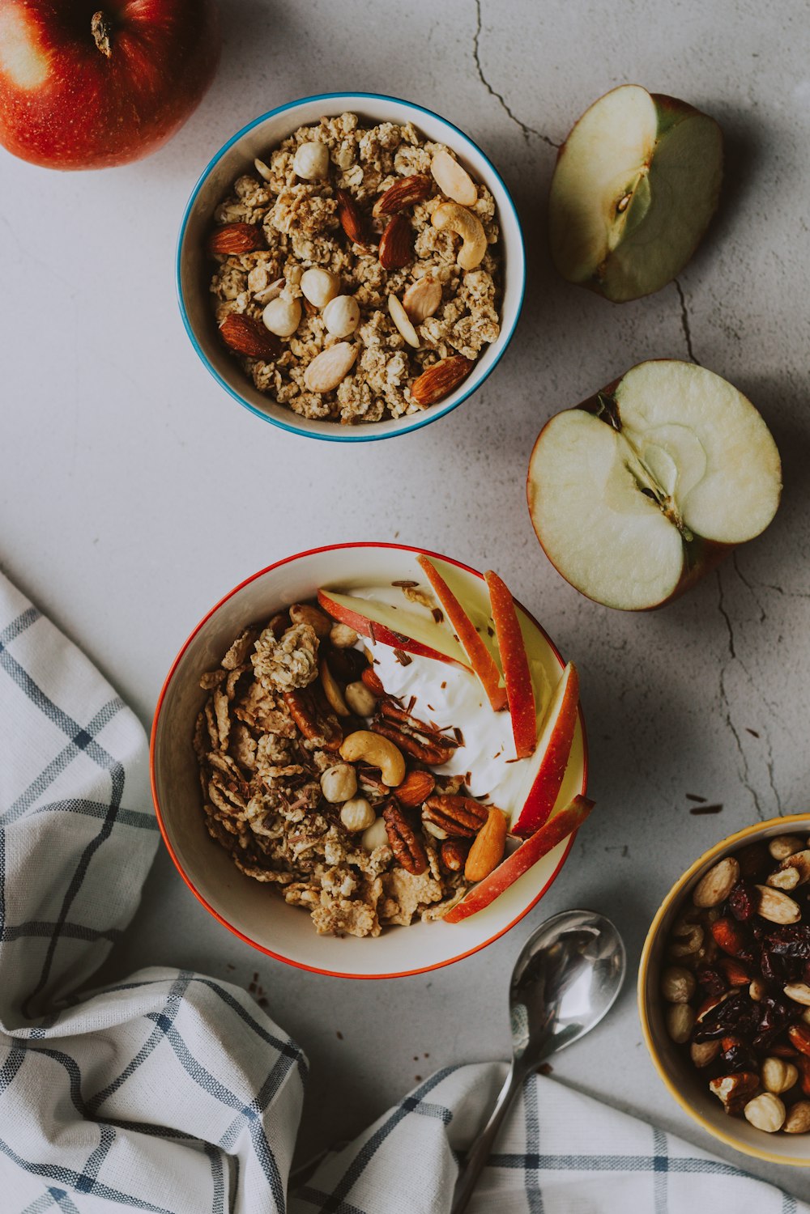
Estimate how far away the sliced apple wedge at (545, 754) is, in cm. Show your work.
Edges: (575, 669), (515, 836)
Actual size: about 6.4 cm
Size in pixels = sqrt((575 - 515)^2 + (836 - 669)^2) = 177 px
Focal length: about 1860 px
Distance from the camera = focal length * actual size / size in pixels = 1860 * 6.4 / 177 = 67.3 cm
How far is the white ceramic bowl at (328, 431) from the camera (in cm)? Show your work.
Edges: (176, 263), (526, 263)
Actual size: about 13.2 cm
Size in pixels = 526 - 176 = 350 px
Distance from the camera = focal length * actual size / size in pixels = 1860 * 13.2 / 350 = 70.1 cm
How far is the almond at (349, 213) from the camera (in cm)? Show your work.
Edges: (340, 189), (358, 244)
Actual size: about 2.2 cm
Size in pixels = sqrt((358 - 340)^2 + (244 - 189)^2) = 58 px
Distance from the camera = focal length * actual size / size in pixels = 1860 * 2.2 / 58 = 70.6 cm
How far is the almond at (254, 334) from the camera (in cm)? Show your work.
Edges: (221, 324), (280, 353)
Actual size: about 2.5 cm
Size in pixels = sqrt((280 - 221)^2 + (353 - 324)^2) = 66 px
Distance from the camera = focal length * actual size / size in pixels = 1860 * 2.5 / 66 = 70.5 cm
